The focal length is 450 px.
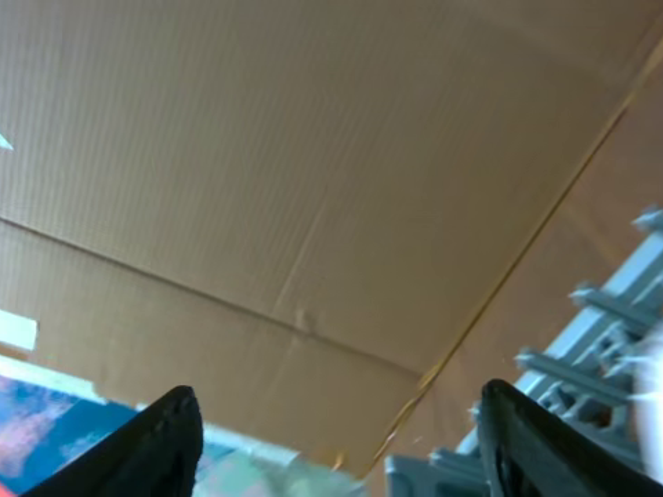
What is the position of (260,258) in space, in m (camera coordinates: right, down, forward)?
(-0.079, 0.012, 0.502)

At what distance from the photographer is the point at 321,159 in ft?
1.477

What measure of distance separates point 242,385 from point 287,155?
12.28 inches

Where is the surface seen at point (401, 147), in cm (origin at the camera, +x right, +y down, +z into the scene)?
(6.8, -10.0, 44.2)

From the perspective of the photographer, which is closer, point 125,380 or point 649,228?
point 649,228

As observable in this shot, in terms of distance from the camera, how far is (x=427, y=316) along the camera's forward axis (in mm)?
531

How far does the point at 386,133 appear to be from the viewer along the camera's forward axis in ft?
1.431

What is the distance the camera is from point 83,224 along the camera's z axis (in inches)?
19.11

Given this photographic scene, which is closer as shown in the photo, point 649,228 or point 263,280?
point 649,228

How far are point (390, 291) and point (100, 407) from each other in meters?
0.428

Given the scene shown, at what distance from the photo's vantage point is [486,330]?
49.4 cm

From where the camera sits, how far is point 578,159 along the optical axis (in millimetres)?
436

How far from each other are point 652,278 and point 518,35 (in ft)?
0.775

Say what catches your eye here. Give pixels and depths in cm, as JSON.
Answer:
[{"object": "cardboard wall", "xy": [300, 180], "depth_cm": 46.0}]

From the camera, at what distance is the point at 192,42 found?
1.329 feet

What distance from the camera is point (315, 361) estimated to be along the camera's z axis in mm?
566

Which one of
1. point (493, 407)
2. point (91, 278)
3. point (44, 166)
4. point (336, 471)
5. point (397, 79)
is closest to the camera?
point (493, 407)

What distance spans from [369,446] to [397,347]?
0.177 meters
